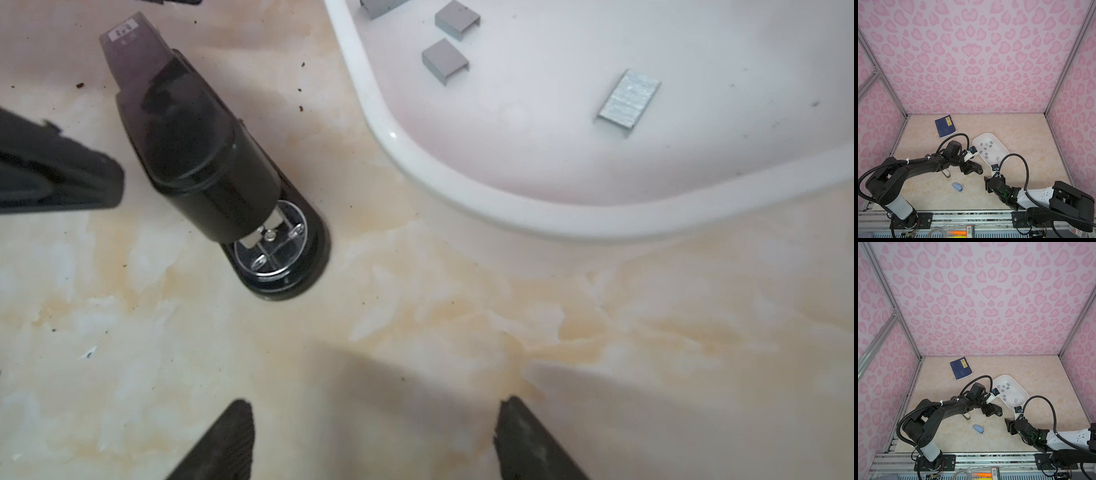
The white tray at (596, 229) sits 67mm from the camera.
To point right at the black stapler at (200, 154), I need to shift 41mm left and 54mm up.
Aiming the tool tip at the staples at (447, 59) without moving forward requires 36mm right and 64mm up.
The side-to-side move that centers the gripper on the white tray at (596, 229) is 40mm right.
On the wrist cam picture, the white tray at (596, 229) is away from where the fingers aim, vertically, by 53mm up.
The approach-axis offset between the TCP and the black stapler at (200, 154) is 29mm.
Moving straight along its axis, the tool tip reaches the level of the staples at (447, 59) after 115mm.
